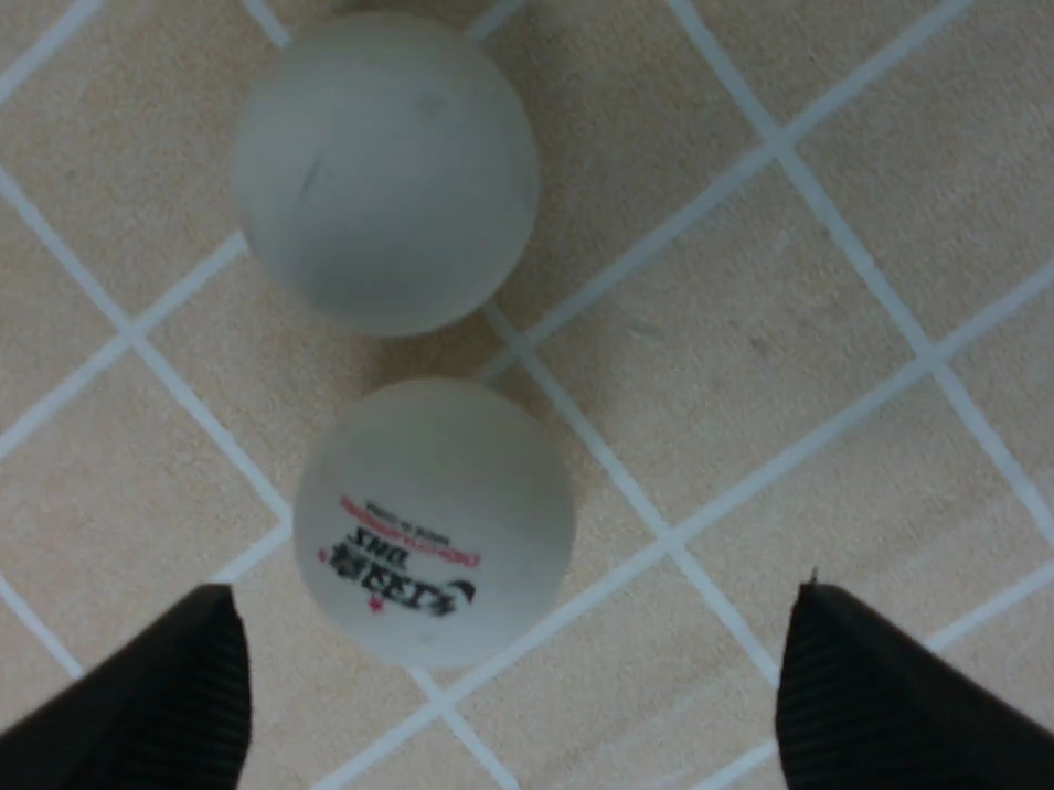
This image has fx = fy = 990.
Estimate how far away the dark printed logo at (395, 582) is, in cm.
12.3
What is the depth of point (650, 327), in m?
0.151
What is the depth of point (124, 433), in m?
0.160
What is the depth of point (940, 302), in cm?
14.8
